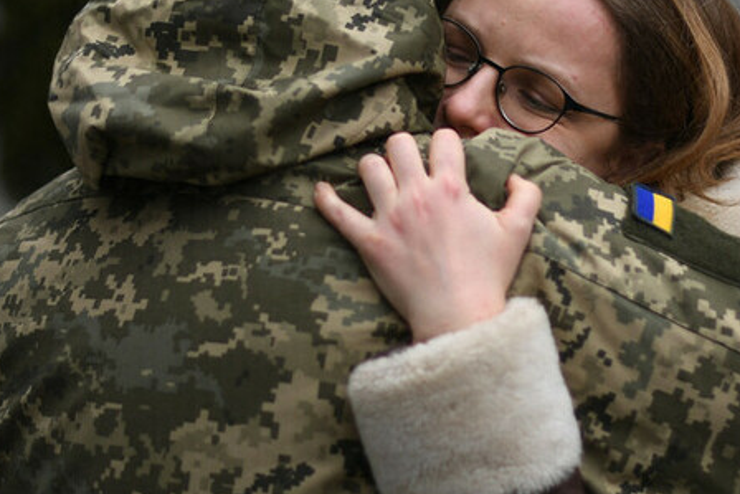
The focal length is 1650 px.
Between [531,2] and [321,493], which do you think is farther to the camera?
[531,2]

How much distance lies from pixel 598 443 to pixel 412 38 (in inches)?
15.1

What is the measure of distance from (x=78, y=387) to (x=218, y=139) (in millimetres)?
259

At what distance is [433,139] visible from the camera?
1.46m

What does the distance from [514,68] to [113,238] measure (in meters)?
0.46

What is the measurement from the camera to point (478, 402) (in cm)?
133

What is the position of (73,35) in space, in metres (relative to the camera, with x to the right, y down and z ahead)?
(-0.26, -0.19, 1.46)

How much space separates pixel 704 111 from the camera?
67.6 inches

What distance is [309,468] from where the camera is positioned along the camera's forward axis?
138 centimetres

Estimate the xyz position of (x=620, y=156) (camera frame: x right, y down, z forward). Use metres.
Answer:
(0.27, -0.10, 1.73)

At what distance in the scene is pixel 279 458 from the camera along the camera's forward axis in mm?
1376

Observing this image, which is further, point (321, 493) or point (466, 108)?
point (466, 108)

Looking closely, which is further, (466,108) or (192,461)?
(466,108)

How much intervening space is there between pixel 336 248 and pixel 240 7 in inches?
8.6

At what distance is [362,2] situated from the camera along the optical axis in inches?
56.1

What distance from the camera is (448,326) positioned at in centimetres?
135

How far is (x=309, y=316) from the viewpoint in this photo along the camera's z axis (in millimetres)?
1374

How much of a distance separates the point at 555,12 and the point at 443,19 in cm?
12

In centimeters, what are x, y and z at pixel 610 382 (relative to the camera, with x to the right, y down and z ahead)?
(20, 11, 138)

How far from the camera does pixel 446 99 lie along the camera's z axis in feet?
5.54

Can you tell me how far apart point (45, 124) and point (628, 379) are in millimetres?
4424
